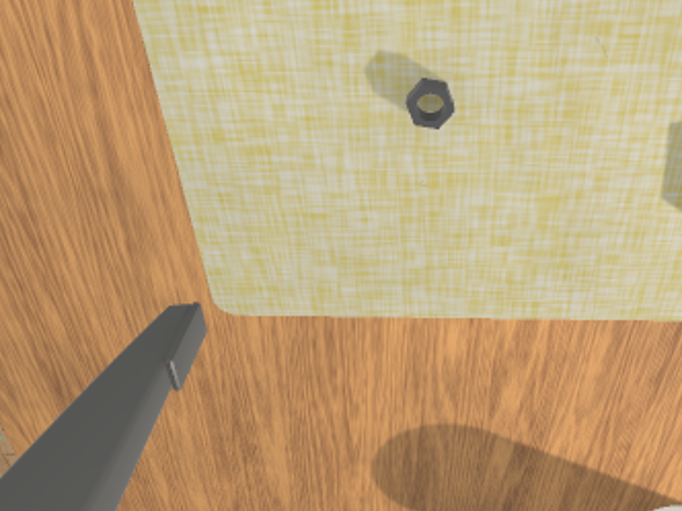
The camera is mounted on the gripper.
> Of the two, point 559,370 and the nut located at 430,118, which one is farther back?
point 559,370
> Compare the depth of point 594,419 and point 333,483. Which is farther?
point 333,483
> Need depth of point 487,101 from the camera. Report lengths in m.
0.210 metres
